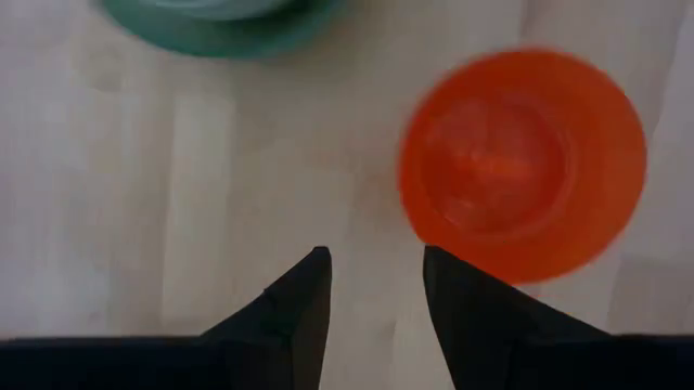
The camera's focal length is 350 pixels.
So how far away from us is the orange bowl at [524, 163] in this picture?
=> 21.5 cm
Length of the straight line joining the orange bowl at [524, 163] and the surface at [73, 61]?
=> 32.1 cm
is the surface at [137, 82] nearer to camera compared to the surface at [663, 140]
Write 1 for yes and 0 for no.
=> 0
